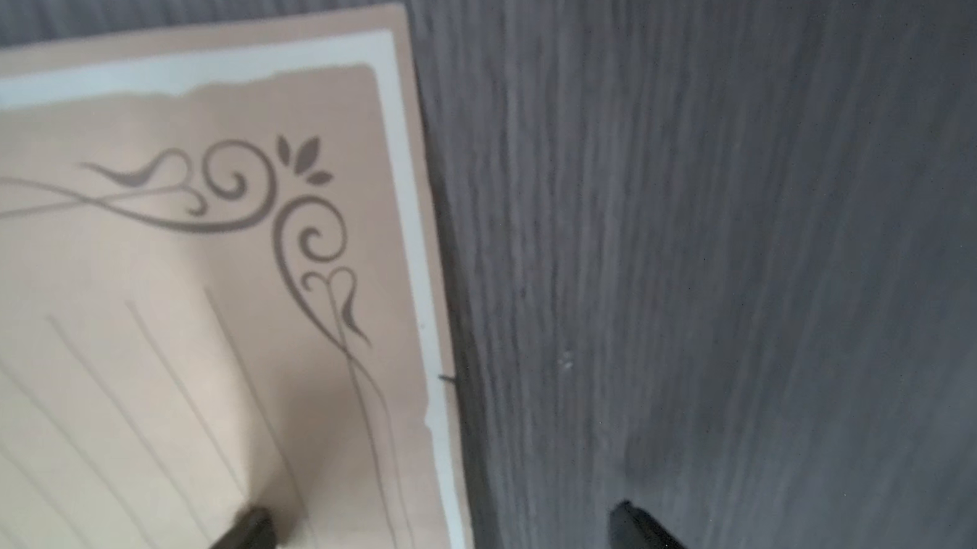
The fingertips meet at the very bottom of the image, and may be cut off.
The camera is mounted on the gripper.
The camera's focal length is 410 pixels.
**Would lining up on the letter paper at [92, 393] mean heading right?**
No

